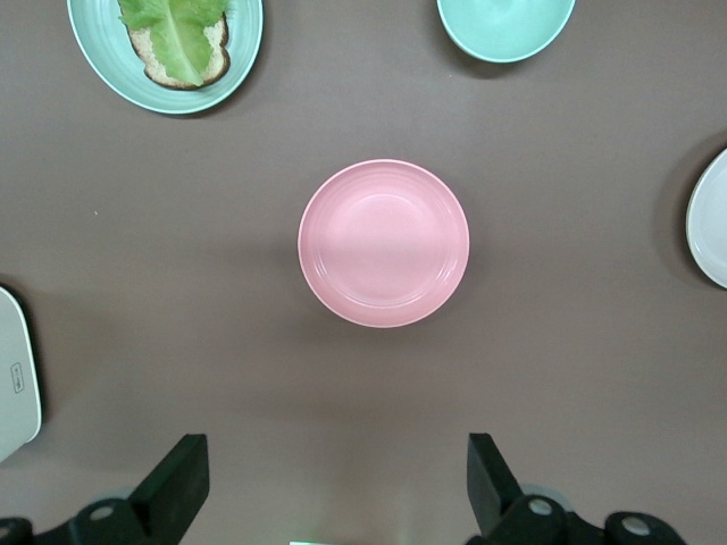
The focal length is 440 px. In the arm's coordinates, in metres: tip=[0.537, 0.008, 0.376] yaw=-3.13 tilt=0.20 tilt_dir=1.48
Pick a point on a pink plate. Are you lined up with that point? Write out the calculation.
Pink plate: pixel (384, 235)
Going straight down, the gripper lands at: (364, 238)
Error right in the picture ≈ 0.023 m
Error up in the picture ≈ 0.003 m
Picture right, in the arm's axes = (cos(yaw), sin(yaw)) = (cos(-3.13), sin(-3.13)) = (-1.000, -0.012)
Picture up, in the arm's axes = (-sin(yaw), cos(yaw)) = (0.012, -1.000)
Move = error right · picture right + error up · picture up = 0.023 · (-1.000, -0.012) + 0.003 · (0.012, -1.000) = (-0.023, -0.003) m
Goal = tip + move = (0.537, 0.008) + (-0.023, -0.003) = (0.514, 0.005) m
Distance to move = √((-0.023)² + (-0.003)²) = 0.023 m
Lined up (within 0.02 m)? 0.023 ≥ 0.02, so no
